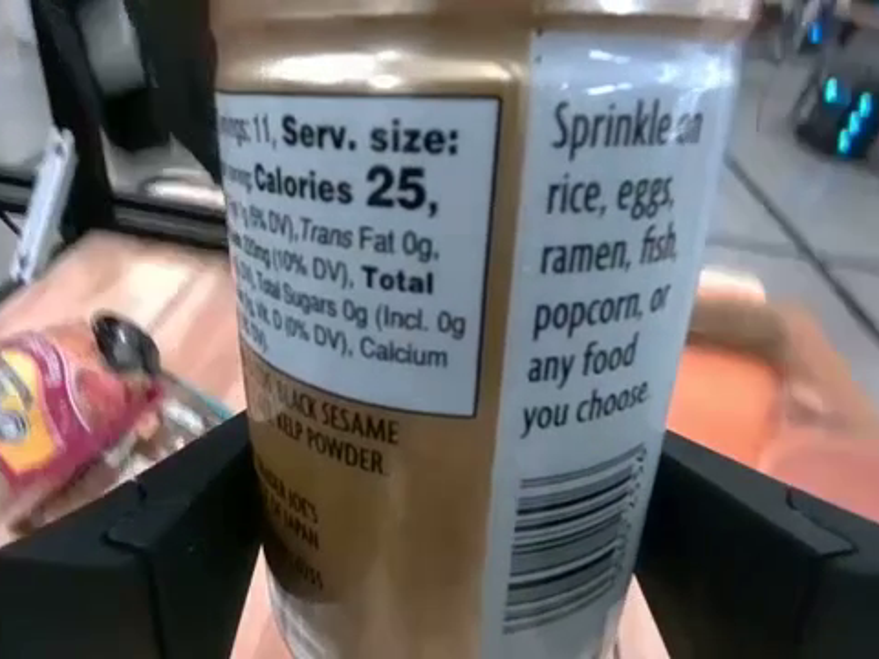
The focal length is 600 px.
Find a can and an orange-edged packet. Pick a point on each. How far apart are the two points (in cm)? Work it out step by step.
Can: at (475, 140), depth ≈ 5.3 cm
Orange-edged packet: at (39, 396), depth ≈ 38.7 cm
Difference across the image ≈ 24.0 cm
Depth difference = 38.7 - 5.3 = 33.4 cm
Distance = sqrt(difference across the image^2 + depth difference^2) = sqrt(24.0^2 + 33.4^2) = 41.1 cm
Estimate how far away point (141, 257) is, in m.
0.620
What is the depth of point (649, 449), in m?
0.074
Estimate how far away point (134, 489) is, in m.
0.072
